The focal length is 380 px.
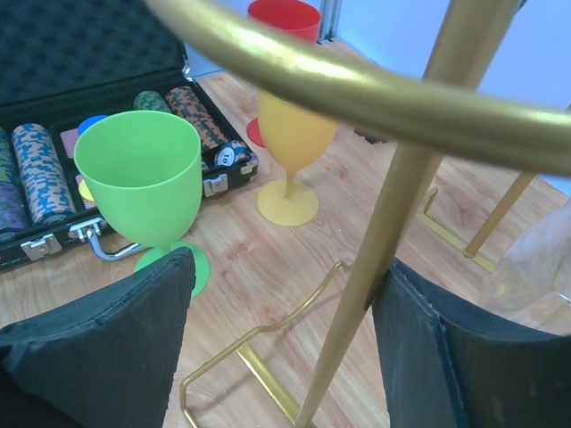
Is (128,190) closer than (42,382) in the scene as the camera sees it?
No

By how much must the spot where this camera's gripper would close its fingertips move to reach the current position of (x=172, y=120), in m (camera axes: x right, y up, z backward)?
(-0.082, 0.087, -0.139)

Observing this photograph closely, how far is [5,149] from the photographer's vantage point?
428 mm

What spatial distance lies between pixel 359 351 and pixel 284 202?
190 millimetres

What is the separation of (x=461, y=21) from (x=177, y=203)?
0.23m

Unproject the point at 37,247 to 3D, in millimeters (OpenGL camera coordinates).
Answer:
(-232, -31, -360)

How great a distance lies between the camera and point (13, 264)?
367 millimetres

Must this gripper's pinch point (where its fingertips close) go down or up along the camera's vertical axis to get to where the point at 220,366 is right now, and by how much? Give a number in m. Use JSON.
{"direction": "down", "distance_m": 0.116}

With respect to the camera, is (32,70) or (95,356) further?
(32,70)

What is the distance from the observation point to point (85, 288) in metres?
0.37

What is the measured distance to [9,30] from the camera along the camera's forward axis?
45.2cm

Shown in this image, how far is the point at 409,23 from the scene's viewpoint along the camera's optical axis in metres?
0.64

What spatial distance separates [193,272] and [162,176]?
19.0 cm

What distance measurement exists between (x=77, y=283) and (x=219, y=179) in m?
0.17

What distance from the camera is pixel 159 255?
39.7cm

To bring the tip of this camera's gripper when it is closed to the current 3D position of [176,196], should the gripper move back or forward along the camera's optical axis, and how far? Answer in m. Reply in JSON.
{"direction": "forward", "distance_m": 0.111}

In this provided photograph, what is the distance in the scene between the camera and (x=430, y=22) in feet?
1.97

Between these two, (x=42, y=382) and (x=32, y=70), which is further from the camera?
(x=32, y=70)

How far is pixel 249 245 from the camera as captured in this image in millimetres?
418

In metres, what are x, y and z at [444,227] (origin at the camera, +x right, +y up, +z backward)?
(0.192, -0.017, -0.455)

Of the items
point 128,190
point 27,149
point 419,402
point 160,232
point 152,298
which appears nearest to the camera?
point 419,402

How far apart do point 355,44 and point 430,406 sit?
2.569 ft

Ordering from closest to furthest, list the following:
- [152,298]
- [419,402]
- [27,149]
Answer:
[419,402] < [152,298] < [27,149]

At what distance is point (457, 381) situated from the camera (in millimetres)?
65

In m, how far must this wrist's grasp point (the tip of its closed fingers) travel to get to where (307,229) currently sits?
0.29

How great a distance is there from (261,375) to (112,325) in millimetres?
270

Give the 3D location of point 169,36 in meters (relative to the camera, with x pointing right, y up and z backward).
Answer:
(-0.164, 0.251, -0.539)
